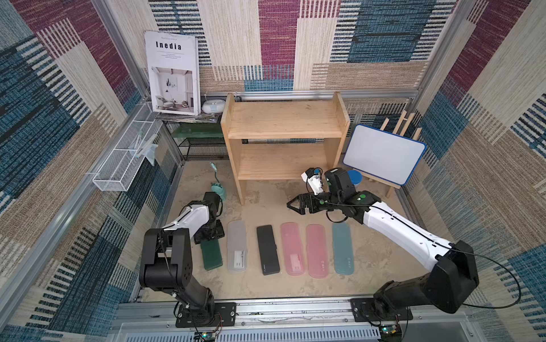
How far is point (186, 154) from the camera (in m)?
1.142
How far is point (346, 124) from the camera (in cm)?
66.9
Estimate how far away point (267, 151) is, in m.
0.960
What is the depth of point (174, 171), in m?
1.228
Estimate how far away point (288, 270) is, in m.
0.845
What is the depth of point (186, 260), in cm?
47.8
